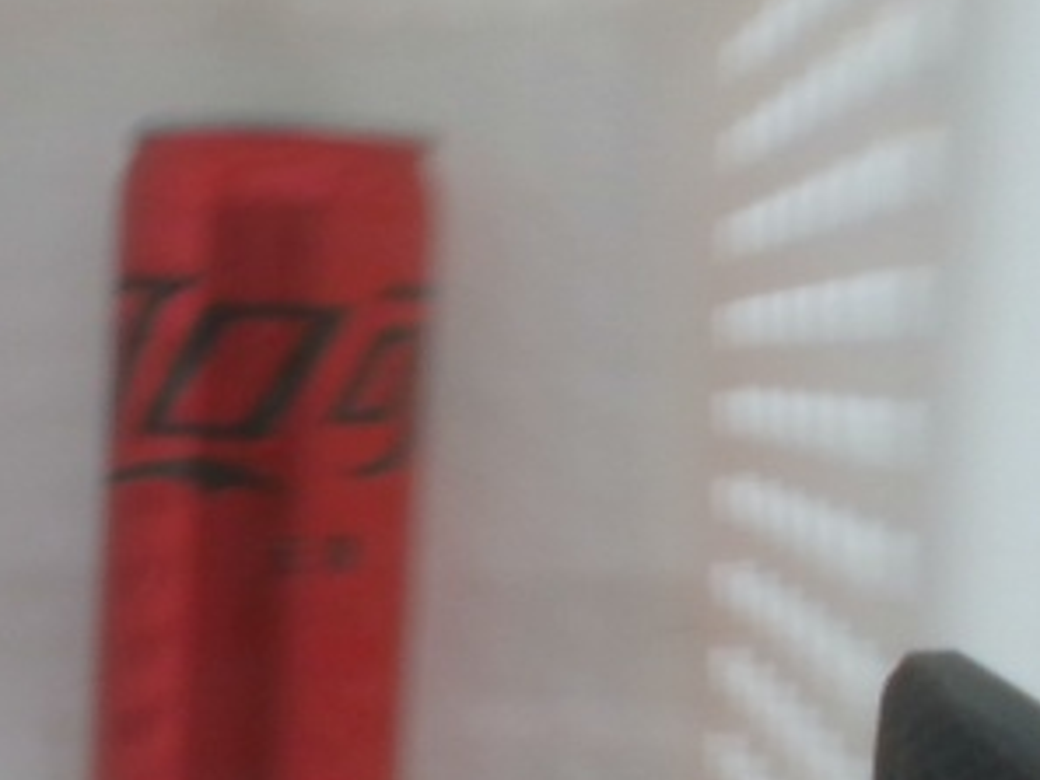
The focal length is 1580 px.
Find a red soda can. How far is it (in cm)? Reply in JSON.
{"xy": [264, 634], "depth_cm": 22.6}
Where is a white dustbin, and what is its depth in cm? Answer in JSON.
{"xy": [831, 288], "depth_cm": 22.8}
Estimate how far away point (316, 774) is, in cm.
22.8
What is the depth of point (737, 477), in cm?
25.9
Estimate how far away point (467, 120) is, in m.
0.270
